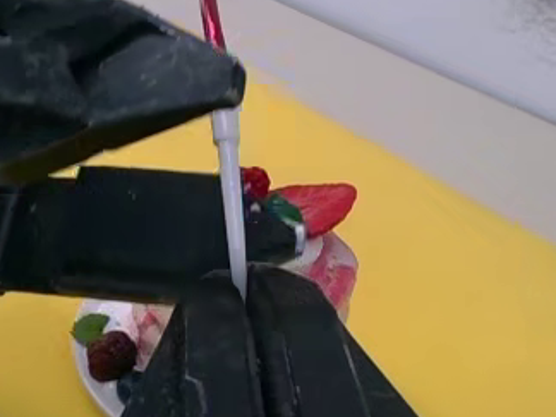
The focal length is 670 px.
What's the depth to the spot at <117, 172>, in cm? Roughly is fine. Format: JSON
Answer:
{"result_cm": 14}
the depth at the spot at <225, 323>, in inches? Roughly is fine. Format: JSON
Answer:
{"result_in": 3}
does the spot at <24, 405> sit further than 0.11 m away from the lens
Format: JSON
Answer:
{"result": true}
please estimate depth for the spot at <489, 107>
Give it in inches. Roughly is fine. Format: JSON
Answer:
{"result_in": 28}
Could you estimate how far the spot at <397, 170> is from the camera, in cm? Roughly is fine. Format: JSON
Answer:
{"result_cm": 50}
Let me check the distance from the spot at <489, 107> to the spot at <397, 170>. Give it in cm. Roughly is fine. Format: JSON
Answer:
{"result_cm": 26}
